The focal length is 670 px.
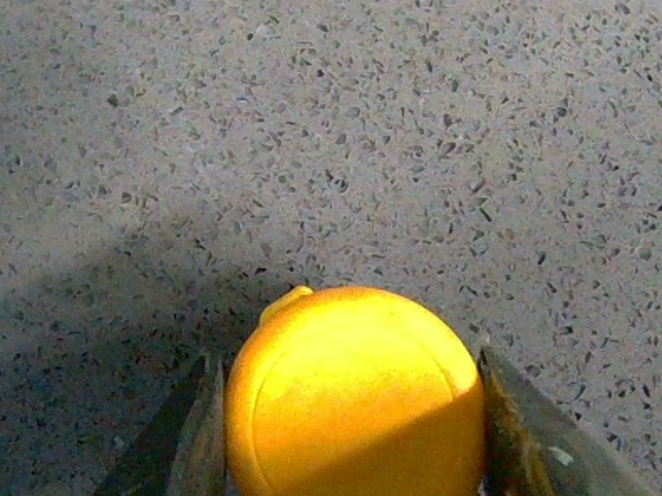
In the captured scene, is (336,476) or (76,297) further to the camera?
(76,297)

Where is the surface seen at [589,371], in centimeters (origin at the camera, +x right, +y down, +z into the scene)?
(6.1, 2.9, 16.4)

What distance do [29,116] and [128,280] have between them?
5.8cm

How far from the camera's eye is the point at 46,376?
16.5 cm

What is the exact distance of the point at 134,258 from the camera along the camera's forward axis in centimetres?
17.2

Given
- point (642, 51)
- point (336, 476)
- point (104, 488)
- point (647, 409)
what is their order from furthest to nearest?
point (642, 51) → point (647, 409) → point (336, 476) → point (104, 488)

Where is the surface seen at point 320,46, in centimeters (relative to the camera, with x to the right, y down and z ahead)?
(-0.3, -5.7, 18.8)

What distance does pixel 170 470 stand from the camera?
0.242ft

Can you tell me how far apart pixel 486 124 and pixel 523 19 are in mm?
35

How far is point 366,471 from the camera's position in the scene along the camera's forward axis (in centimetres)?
9.1

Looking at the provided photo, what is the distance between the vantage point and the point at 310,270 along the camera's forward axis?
0.561ft

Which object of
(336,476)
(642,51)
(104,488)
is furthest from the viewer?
(642,51)

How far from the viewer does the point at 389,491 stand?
9.0 centimetres

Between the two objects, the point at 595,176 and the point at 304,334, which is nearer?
the point at 304,334

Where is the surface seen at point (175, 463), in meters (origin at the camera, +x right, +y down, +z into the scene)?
(-0.018, 0.024, 0.075)

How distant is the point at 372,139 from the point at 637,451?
0.098 metres

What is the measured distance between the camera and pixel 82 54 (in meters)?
0.188

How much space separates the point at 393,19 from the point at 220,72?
51mm

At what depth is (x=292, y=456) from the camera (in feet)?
0.296

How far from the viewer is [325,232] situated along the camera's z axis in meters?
0.173

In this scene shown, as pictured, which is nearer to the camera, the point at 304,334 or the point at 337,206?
the point at 304,334

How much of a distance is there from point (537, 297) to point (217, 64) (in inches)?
4.19
